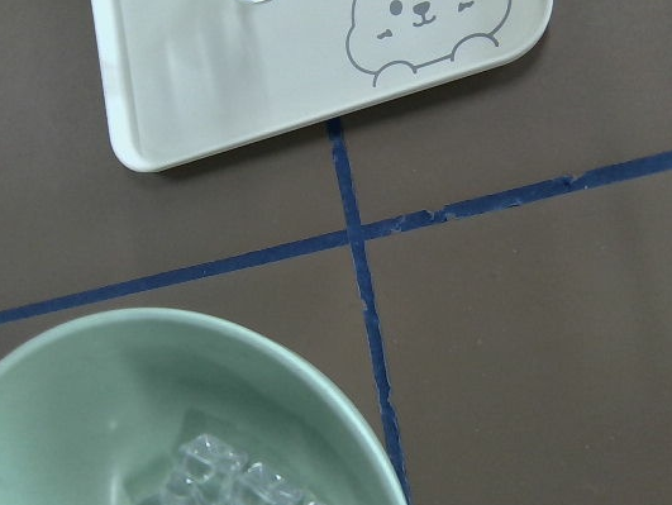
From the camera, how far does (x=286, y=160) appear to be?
391mm

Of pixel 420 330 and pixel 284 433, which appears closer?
pixel 284 433

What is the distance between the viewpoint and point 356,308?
1.214 feet

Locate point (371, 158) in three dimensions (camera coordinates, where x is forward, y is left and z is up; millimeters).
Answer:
(368, -22, 59)

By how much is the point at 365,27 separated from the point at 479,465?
27.7 cm

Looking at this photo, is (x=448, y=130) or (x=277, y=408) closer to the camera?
(x=277, y=408)

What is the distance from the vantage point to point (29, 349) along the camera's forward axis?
184 millimetres

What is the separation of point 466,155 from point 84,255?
0.297 meters

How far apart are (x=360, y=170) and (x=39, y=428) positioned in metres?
0.237

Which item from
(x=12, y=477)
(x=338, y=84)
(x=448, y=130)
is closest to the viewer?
(x=12, y=477)

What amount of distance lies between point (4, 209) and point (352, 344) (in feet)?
1.047

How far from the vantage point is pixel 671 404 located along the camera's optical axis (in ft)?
0.987

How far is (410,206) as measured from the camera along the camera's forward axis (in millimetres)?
358

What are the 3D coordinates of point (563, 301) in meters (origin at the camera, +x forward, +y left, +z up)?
(0.323, -0.128, -0.028)

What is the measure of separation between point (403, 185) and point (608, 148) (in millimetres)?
118

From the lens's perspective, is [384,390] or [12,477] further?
[384,390]

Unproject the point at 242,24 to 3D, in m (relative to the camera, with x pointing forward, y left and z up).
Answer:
(0.405, 0.064, 0.157)

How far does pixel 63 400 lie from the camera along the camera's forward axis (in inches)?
7.52

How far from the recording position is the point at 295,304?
386 millimetres

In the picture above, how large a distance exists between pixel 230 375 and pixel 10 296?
1.211 ft

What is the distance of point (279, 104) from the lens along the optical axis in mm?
392

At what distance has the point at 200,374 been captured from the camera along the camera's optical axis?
19.4 centimetres

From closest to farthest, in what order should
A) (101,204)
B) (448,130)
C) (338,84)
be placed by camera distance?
(448,130)
(338,84)
(101,204)
